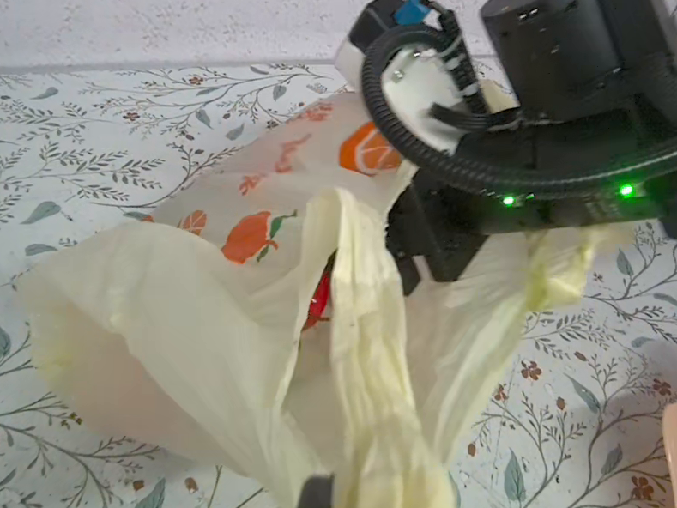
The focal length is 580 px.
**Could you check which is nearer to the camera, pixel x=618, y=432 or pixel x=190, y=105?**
Pixel x=618, y=432.

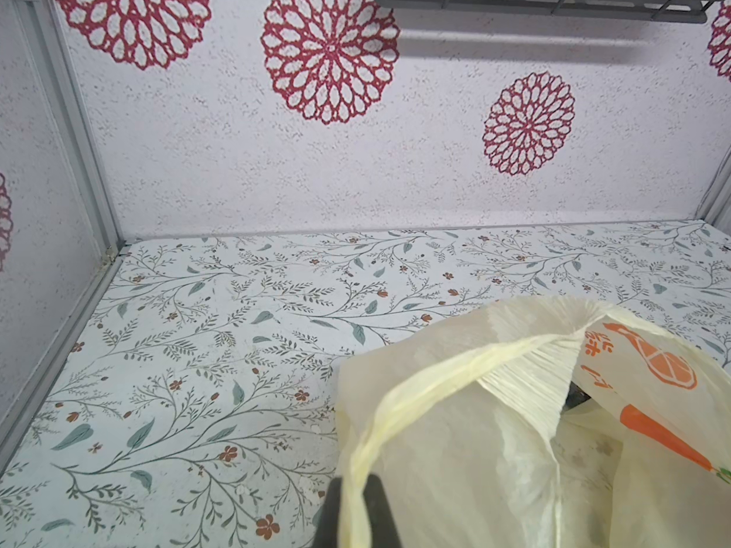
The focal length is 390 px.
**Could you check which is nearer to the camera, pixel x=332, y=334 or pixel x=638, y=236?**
Pixel x=332, y=334.

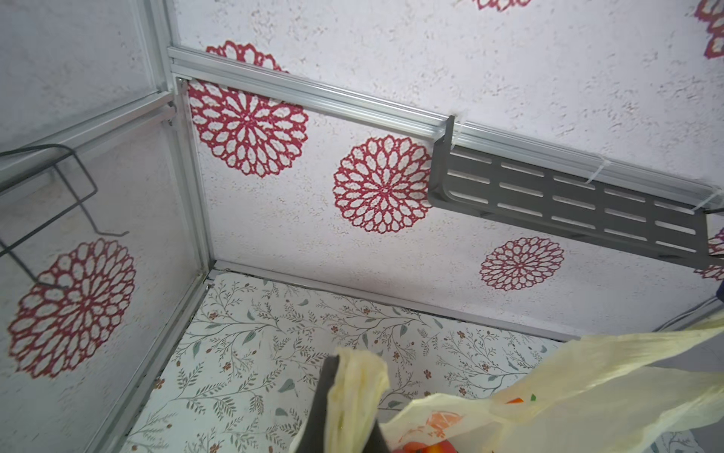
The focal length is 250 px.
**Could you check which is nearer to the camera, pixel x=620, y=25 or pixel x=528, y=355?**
Pixel x=620, y=25.

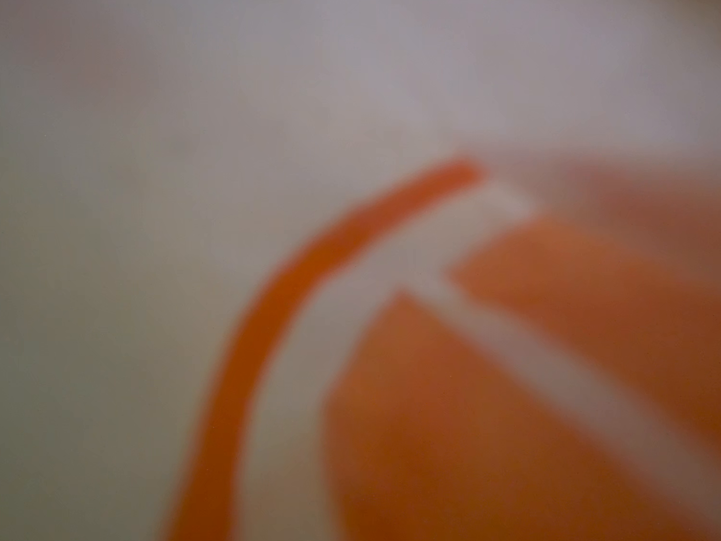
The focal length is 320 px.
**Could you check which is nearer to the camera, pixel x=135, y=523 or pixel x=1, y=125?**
Pixel x=135, y=523.

